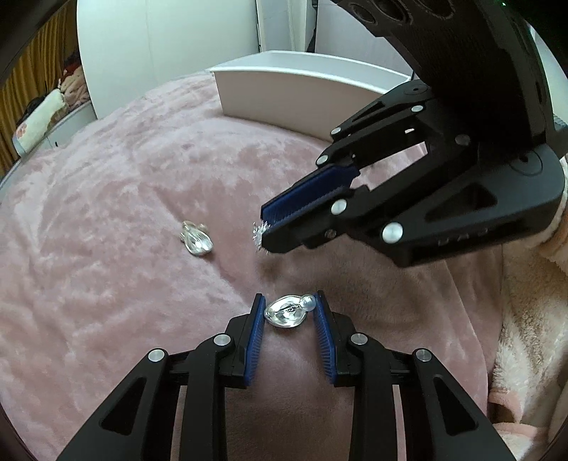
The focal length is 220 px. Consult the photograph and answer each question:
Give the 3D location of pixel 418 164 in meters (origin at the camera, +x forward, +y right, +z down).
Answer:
(0.067, 0.050, -0.030)

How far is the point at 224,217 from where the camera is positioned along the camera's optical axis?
0.176 m

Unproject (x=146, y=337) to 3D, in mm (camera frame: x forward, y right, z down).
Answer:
(104, -85, 57)

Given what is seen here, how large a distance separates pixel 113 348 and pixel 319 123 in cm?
31.8

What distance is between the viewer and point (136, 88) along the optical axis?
72.7cm

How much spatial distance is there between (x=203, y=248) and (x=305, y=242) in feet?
0.295

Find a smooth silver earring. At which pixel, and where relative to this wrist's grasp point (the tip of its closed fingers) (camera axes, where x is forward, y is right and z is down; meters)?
(287, 312), offset (-0.006, 0.001, 0.005)

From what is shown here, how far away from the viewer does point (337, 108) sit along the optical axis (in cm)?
21.9

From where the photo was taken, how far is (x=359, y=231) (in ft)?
0.259

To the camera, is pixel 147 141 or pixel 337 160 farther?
pixel 147 141

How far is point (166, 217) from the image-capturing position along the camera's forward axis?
0.172 meters

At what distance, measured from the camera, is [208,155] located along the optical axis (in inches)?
8.94

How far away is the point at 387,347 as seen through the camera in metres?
0.121

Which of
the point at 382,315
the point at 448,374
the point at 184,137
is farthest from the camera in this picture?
the point at 184,137

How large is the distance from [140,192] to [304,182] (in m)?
0.182

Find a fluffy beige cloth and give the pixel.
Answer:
(525, 319)

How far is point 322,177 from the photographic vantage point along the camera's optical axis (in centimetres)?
10.8

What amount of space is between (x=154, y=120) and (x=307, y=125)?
300 mm

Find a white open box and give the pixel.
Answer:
(291, 95)

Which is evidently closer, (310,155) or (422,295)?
(422,295)
